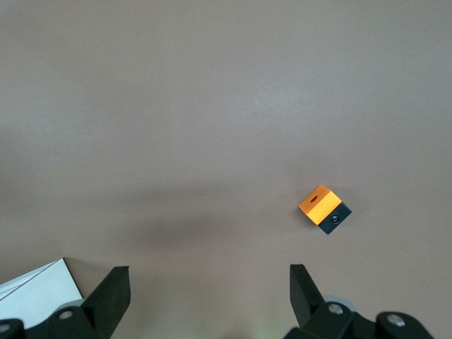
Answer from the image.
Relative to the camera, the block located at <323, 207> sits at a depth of 56.5 centimetres.
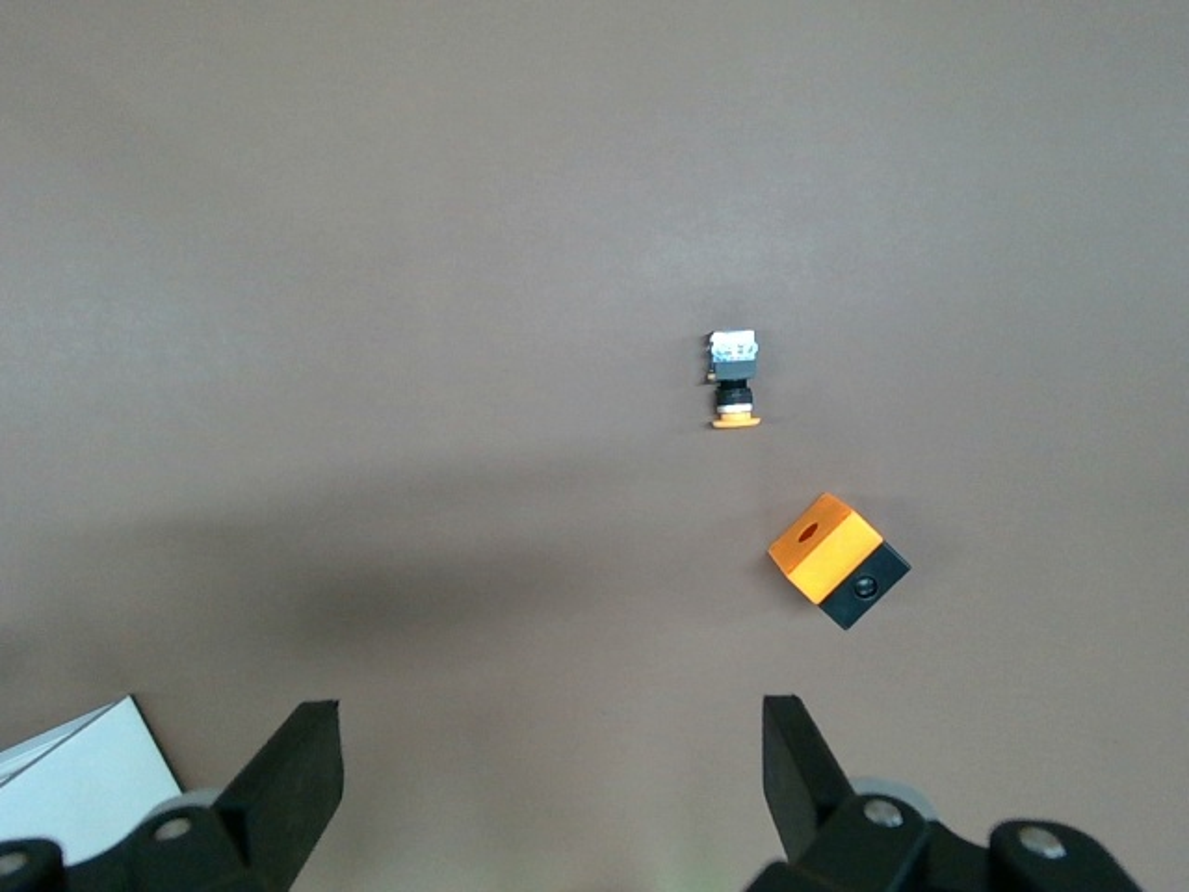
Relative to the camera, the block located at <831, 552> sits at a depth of 54.5 centimetres.
